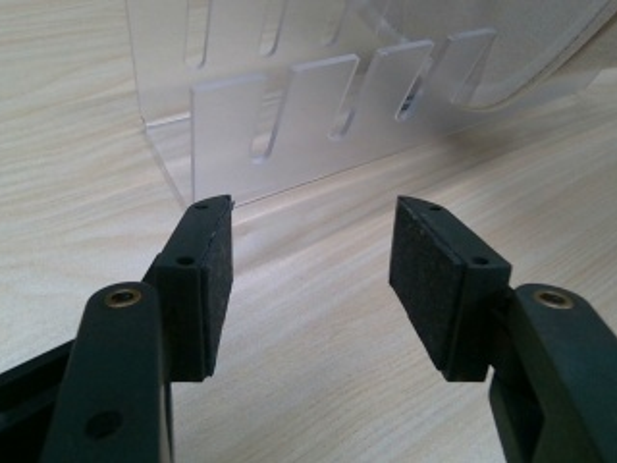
which nearer point <168, 274> vs point <353, 396>	Point <168, 274>.
point <214, 384> observed depth	14.1 cm.
nearer to lens (point <400, 330> / point <114, 37>)	Point <400, 330>.
closest between point <400, 89> and point <531, 170>	Point <400, 89>.
3D distance between point <214, 384> and point <168, 274>	7.8 cm.
